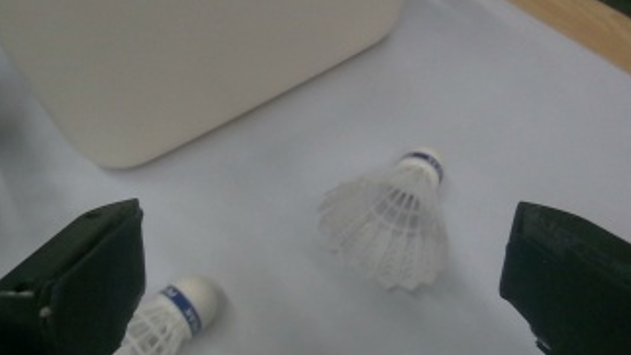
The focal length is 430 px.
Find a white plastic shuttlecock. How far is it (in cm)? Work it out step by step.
Location: (383, 224)
Edge pixels: (371, 175), (421, 283)
Apparent size = sqrt((421 - 371)**2 + (283 - 175)**2) = 119 px
True size ~ 6.8 cm
Distance from the camera = focal length * true size / apparent size = 430 * 6.8 / 119 = 24.6 cm
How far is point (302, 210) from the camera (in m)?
0.24
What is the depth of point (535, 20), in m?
0.33
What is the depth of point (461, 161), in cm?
26.3
